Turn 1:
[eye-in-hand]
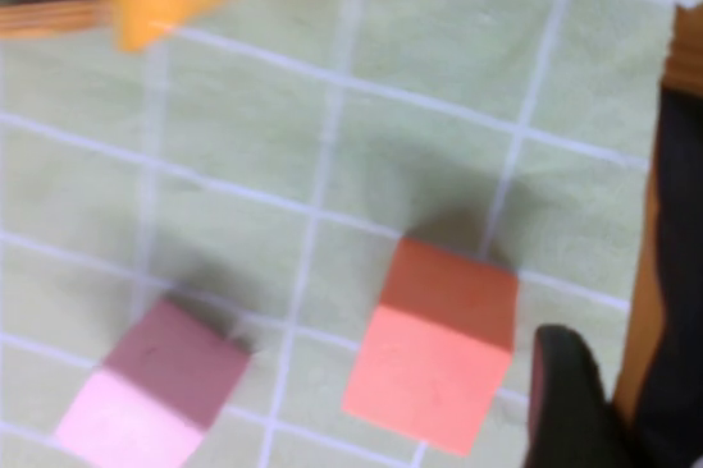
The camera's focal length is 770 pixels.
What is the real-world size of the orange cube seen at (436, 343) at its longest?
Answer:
about 48 mm
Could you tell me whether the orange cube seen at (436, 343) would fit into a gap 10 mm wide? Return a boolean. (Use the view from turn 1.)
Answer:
false
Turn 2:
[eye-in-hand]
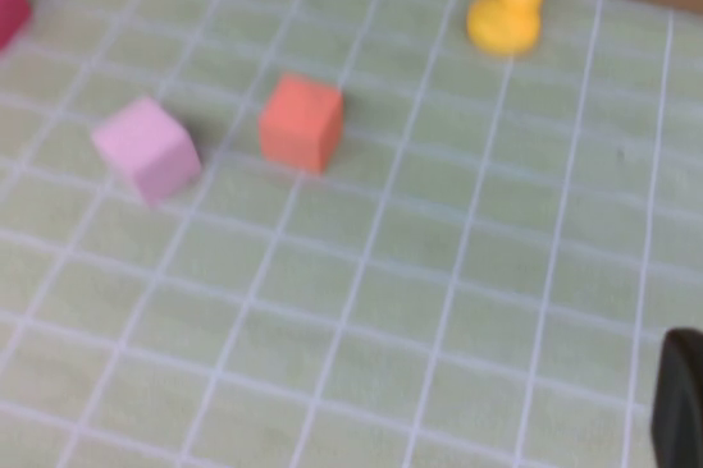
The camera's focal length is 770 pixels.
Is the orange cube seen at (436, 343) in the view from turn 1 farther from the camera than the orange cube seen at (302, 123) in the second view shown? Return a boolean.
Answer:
false
